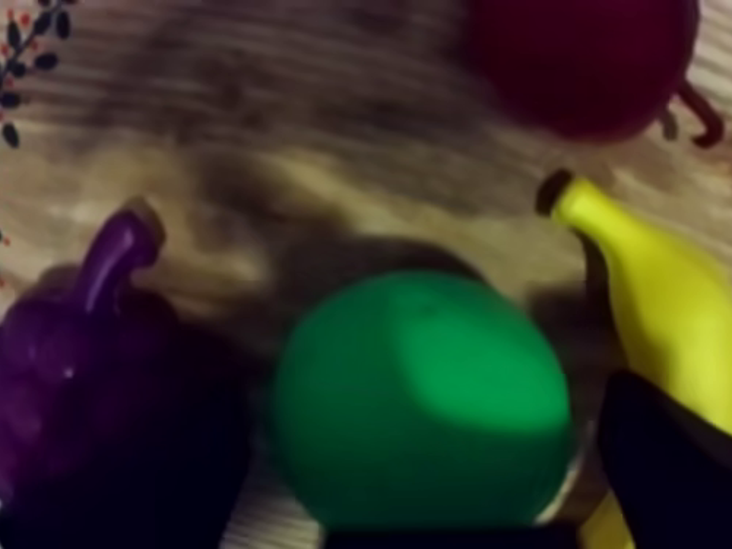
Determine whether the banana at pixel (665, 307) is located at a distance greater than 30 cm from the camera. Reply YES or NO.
NO
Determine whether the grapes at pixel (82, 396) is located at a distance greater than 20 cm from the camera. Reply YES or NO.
NO
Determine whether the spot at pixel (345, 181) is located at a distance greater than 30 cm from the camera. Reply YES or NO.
NO
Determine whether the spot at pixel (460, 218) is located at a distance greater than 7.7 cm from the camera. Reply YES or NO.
YES
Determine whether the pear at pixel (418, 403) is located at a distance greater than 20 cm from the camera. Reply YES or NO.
NO
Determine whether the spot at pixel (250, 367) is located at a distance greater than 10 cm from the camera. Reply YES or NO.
YES
